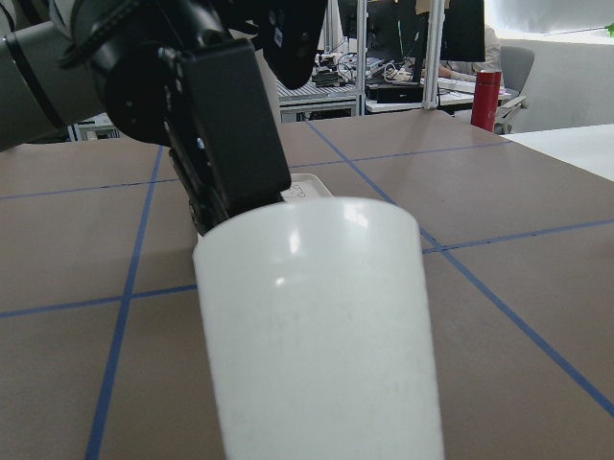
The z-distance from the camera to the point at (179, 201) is 771 mm.
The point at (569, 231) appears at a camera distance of 617 mm.
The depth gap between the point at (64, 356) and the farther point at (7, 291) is 107 mm.
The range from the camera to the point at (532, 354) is 405 mm.
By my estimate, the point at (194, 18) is 185 mm from the camera.
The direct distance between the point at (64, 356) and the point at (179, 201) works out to 384 mm.
